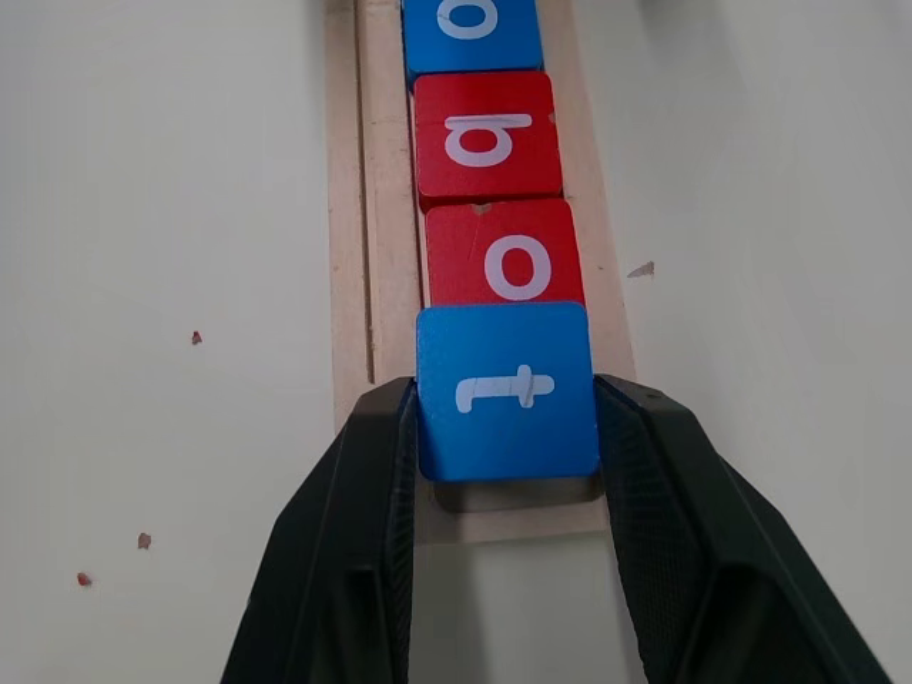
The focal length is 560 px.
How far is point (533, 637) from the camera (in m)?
0.097
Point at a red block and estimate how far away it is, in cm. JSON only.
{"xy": [486, 131], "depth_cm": 10.8}
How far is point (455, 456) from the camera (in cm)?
8.7
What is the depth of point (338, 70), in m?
0.120
